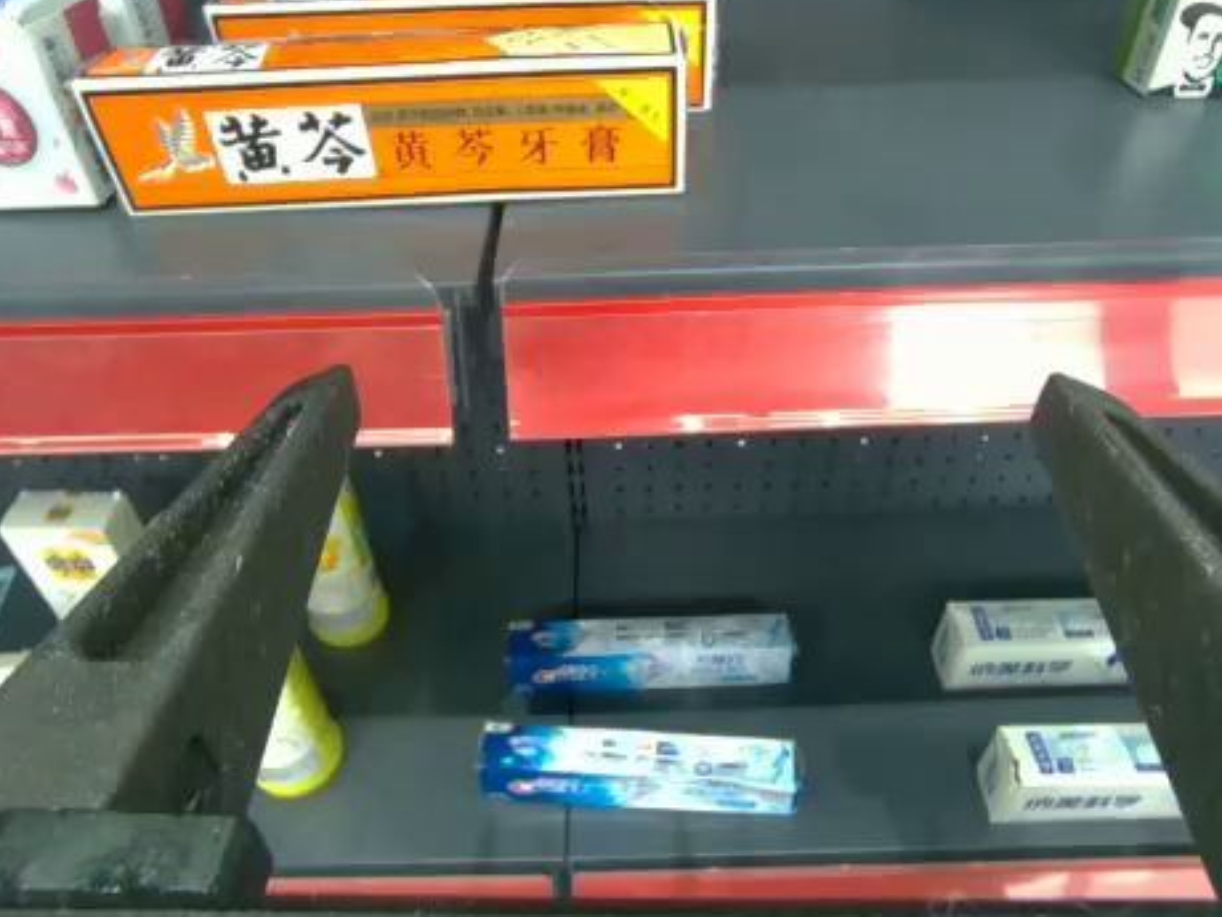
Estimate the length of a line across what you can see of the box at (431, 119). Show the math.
Actual span ≈ 19.2 cm
Endpoints: (96, 134), (680, 108)
Span in pixels = sqrt((680 - 96)^2 + (134 - 108)^2) = 585 px
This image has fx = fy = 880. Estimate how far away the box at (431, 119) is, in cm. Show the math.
Depth = focal length * actual span / span in pixels = 880 * 19.2 / 585 = 28.9 cm
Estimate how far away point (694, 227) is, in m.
0.289
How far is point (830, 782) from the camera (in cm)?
58.5
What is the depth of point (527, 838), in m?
0.562
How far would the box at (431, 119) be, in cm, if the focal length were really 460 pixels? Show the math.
Depth = focal length * actual span / span in pixels = 460 * 19.2 / 585 = 15.1 cm
